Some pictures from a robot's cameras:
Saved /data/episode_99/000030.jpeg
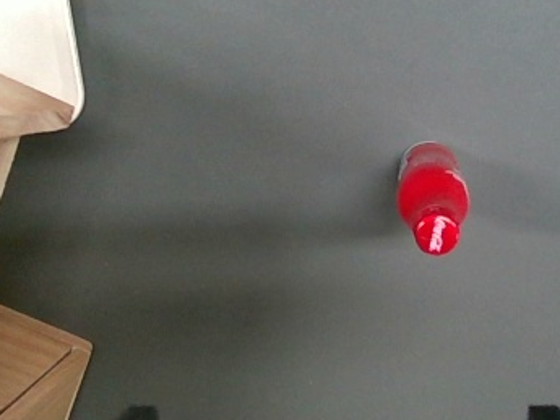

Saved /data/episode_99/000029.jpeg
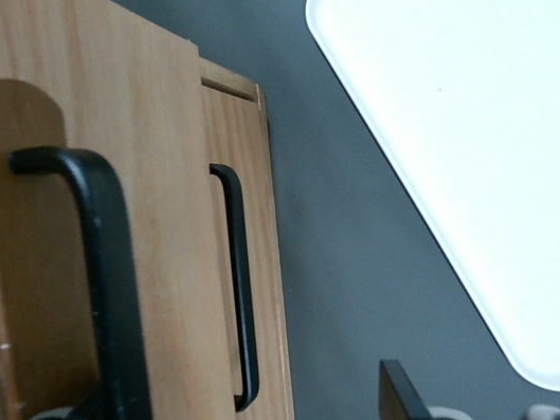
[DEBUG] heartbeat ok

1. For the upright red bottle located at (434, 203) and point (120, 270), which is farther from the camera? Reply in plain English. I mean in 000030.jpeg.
Looking at the upright red bottle located at (434, 203) and point (120, 270), the one further back is point (120, 270).
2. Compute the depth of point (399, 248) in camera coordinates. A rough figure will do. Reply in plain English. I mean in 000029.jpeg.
The estimated depth of point (399, 248) from the camera is 14 inches.
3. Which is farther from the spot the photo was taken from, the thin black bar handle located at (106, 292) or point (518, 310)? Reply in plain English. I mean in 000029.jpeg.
Out of the thin black bar handle located at (106, 292) and point (518, 310), the one further from the camera is point (518, 310).
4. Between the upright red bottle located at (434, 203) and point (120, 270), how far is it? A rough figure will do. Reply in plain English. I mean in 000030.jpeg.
The vector from point (120, 270) to the upright red bottle located at (434, 203) has a length of 14 inches.
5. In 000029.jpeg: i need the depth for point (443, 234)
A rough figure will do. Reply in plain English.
The depth of point (443, 234) is 13 inches.
